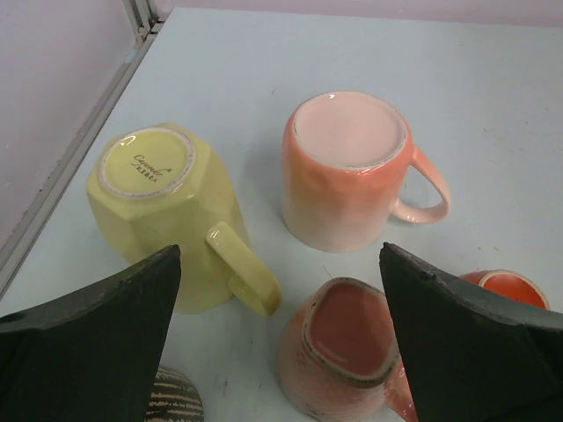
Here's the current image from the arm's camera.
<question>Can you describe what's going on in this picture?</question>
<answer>Several mugs sit upside down on a pale, smooth surface, including a yellow one on the left and a pink-orange one behind the others. A darker reddish mug and another reddish item are nearer the front, along with part of a dark, ridged object at the bottom left. Two black gripper fingers reach in from the lower corners.</answer>
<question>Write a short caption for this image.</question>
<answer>Gripper over upturned mugs</answer>
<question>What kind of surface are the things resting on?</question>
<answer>A smooth, pale grey surface</answer>
<question>I'd like to know which is nearer the camera: the pink mug at (343,176) or the yellow mug at (154,202).</question>
<answer>the yellow mug</answer>
<question>how far is the pink mug at (343,176) from the yellow mug at (154,202) in real life</question>
<answer>roughly 103 millimeters</answer>
